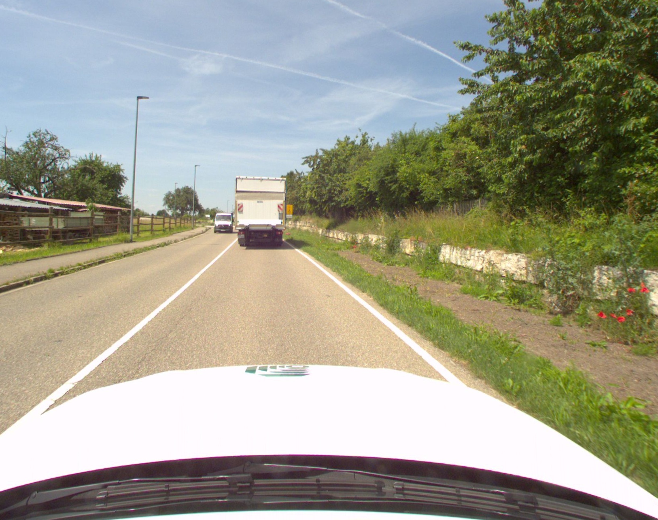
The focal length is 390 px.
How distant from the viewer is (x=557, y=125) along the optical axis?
8615 millimetres

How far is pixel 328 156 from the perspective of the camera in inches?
1259

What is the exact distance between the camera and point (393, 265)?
14.3m

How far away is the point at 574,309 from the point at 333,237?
21343mm

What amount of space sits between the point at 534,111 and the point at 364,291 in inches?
272

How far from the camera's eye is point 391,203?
2205 cm

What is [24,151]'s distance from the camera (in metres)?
29.6

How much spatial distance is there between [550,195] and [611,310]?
16.0ft

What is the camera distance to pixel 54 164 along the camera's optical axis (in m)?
31.2

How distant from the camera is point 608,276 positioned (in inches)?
240

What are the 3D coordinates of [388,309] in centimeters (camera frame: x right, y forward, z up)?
(91, 678, -77)

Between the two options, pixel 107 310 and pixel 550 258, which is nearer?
pixel 107 310

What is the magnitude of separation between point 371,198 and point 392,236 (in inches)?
360

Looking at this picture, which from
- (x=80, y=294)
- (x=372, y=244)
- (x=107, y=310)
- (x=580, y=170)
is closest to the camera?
(x=107, y=310)

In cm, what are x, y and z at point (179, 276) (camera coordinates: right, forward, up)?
(-404, 1012, -44)

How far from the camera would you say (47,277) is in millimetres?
9044

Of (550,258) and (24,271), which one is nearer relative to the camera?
(550,258)

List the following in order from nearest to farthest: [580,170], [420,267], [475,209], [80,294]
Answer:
[80,294] < [580,170] < [420,267] < [475,209]

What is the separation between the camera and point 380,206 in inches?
922

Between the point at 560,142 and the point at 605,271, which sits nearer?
the point at 605,271

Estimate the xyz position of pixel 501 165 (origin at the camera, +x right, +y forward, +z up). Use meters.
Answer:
(4.75, 11.75, 2.68)

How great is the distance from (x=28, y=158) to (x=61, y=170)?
2749 millimetres

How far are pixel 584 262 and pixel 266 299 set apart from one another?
5246 mm
